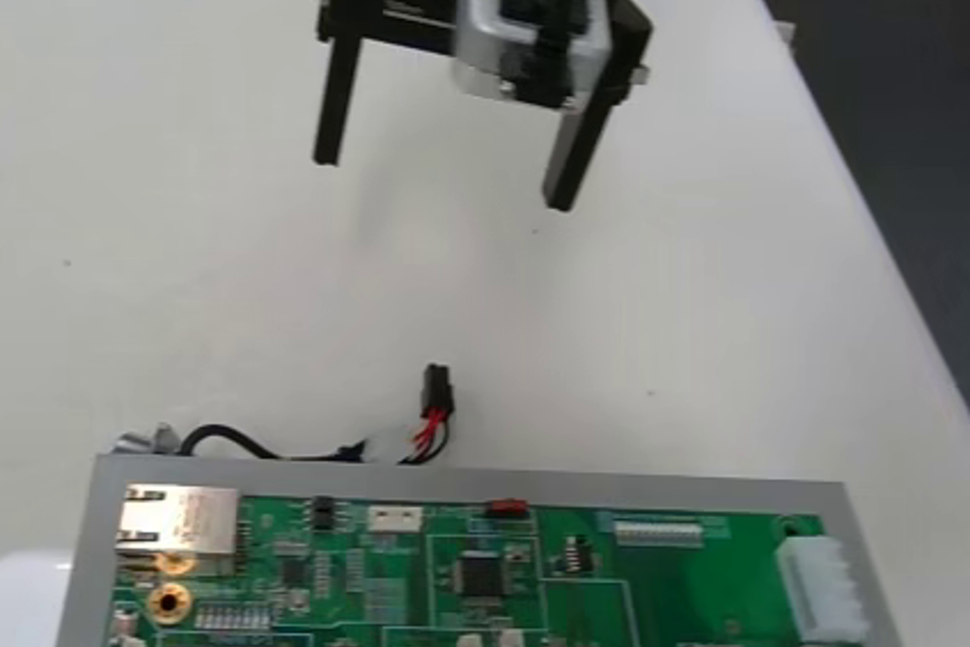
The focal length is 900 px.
Pushing the white connector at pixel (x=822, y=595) leftward: does that bring it nearer the image centre?
a) no
b) yes
b
If the photo were rotated a quarter turn clockwise, would the white connector end up nearer the bottom or top?
a) top
b) bottom
b
